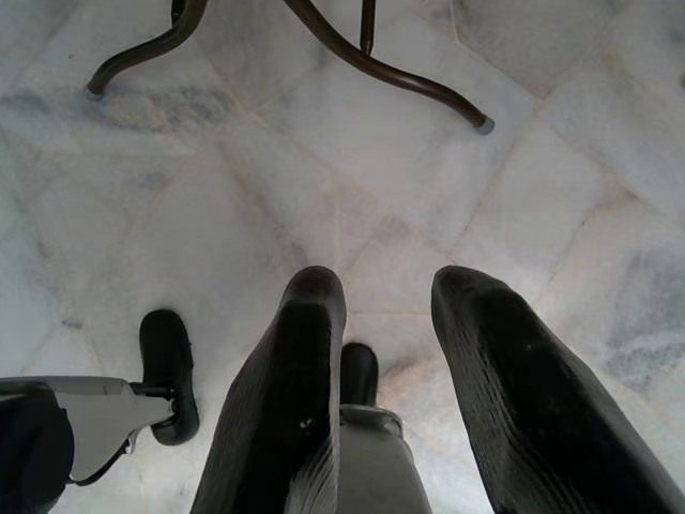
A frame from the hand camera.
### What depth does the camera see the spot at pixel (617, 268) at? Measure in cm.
66.6 cm.

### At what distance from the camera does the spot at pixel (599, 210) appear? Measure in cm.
67.9 cm.

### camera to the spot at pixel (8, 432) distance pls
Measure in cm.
30.1 cm.

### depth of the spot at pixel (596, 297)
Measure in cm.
66.2 cm.

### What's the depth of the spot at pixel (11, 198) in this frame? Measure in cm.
70.6 cm.

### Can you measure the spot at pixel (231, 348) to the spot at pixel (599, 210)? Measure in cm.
61.6 cm.

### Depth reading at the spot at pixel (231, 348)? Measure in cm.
66.7 cm.

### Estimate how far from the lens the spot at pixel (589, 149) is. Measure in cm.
69.3 cm.

